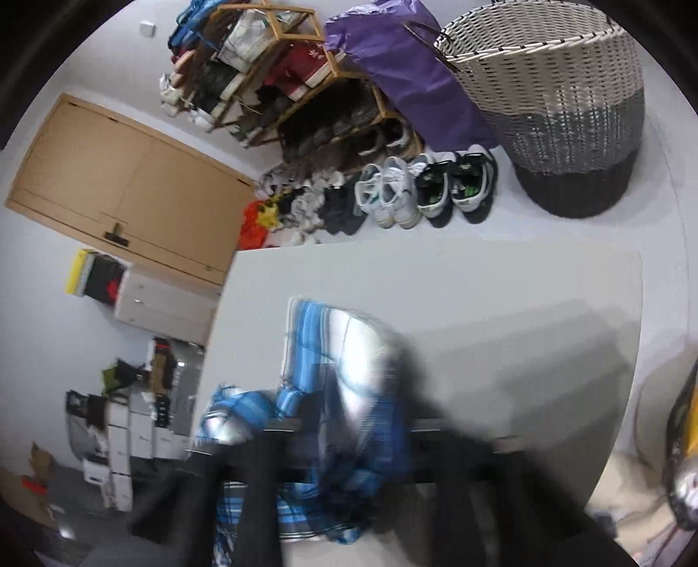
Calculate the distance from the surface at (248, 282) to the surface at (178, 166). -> Approximately 188.8 cm
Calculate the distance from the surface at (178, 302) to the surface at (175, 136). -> Approximately 127.4 cm
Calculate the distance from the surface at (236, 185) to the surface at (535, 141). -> Approximately 201.7 cm
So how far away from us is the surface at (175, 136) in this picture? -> Approximately 135.4 cm
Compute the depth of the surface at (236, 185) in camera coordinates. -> Approximately 180.1 cm
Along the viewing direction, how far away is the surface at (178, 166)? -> Approximately 144.7 cm
